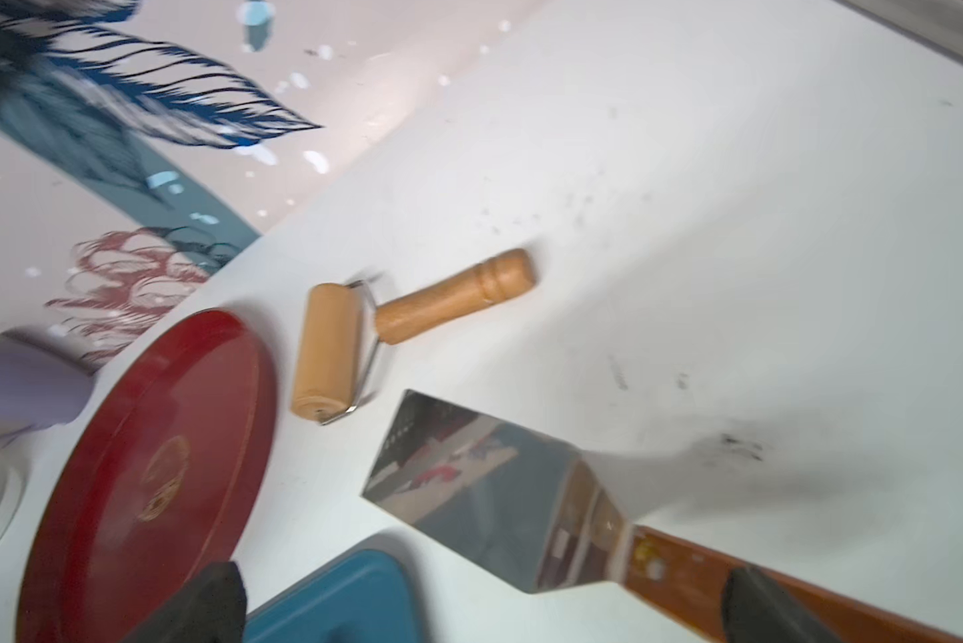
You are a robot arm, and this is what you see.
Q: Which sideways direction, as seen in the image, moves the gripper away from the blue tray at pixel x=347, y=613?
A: right
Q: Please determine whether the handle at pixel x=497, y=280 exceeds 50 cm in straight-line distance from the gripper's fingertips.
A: no
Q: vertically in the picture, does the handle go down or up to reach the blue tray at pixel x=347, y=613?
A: down
